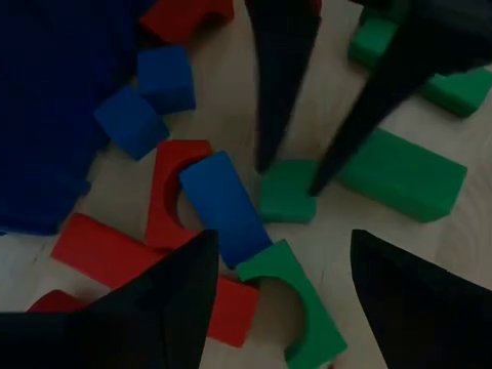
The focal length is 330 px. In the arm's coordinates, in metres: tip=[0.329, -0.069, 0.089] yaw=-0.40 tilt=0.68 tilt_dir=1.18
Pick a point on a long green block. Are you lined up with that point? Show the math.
Long green block: pixel (403, 175)
Where the gripper would land if it went straight down: (278, 265)
Offset right in the picture ≈ 0.067 m
Offset up in the picture ≈ 0.046 m
Picture right, in the arm's axes = (cos(yaw), sin(yaw)) = (cos(-0.40), sin(-0.40)) = (0.921, -0.389)
Picture up, in the arm's axes = (-sin(yaw), cos(yaw)) = (0.389, 0.921)
Move = offset right · picture right + offset up · picture up = 0.067 · (0.921, -0.389) + 0.046 · (0.389, 0.921) = (0.080, 0.016) m
Goal = tip + move = (0.329, -0.069) + (0.080, 0.016) = (0.409, -0.053) m
Length of the move = √(0.080² + 0.016²) = 0.082 m
Lined up (within 0.02 m)? 0.082 ≥ 0.02, so no
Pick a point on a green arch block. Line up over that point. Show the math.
Green arch block: pixel (314, 314)
Where the gripper would land if it went straight down: (278, 265)
Offset right in the picture ≈ 0.016 m
Offset up in the picture ≈ -0.023 m
Picture right, in the arm's axes = (cos(yaw), sin(yaw)) = (cos(-0.40), sin(-0.40)) = (0.921, -0.389)
Picture up, in the arm's axes = (-sin(yaw), cos(yaw)) = (0.389, 0.921)
Move = offset right · picture right + offset up · picture up = 0.016 · (0.921, -0.389) + (-0.023) · (0.389, 0.921) = (0.006, -0.027) m
Goal = tip + move = (0.329, -0.069) + (0.006, -0.027) = (0.335, -0.096) m
Length of the move = √(0.006² + (-0.027)²) = 0.028 m
Lined up before the move (within 0.02 m)? 0.028 ≥ 0.02, so no
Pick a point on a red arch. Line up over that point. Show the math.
Red arch: pixel (167, 185)
Where the gripper would land if it went straight down: (278, 265)
Offset right in the picture ≈ -0.060 m
Offset up in the picture ≈ 0.043 m
Picture right, in the arm's axes = (cos(yaw), sin(yaw)) = (cos(-0.40), sin(-0.40)) = (0.921, -0.389)
Picture up, in the arm's axes = (-sin(yaw), cos(yaw)) = (0.389, 0.921)
Move = offset right · picture right + offset up · picture up = -0.060 · (0.921, -0.389) + 0.043 · (0.389, 0.921) = (-0.039, 0.063) m
Goal = tip + move = (0.329, -0.069) + (-0.039, 0.063) = (0.290, -0.006) m
Length of the move = √((-0.039)² + 0.063²) = 0.074 m
Lined up before the move (within 0.02 m)? 0.074 ≥ 0.02, so no
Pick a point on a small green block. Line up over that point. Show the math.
Small green block: pixel (287, 195)
Where the gripper would land if it went straight down: (278, 265)
Offset right in the picture ≈ 0.005 m
Offset up in the picture ≈ 0.037 m
Picture right, in the arm's axes = (cos(yaw), sin(yaw)) = (cos(-0.40), sin(-0.40)) = (0.921, -0.389)
Picture up, in the arm's axes = (-sin(yaw), cos(yaw)) = (0.389, 0.921)
Move = offset right · picture right + offset up · picture up = 0.005 · (0.921, -0.389) + 0.037 · (0.389, 0.921) = (0.019, 0.032) m
Goal = tip + move = (0.329, -0.069) + (0.019, 0.032) = (0.348, -0.037) m
Length of the move = √(0.019² + 0.032²) = 0.037 m
Lined up before the move (within 0.02 m)? 0.037 ≥ 0.02, so no
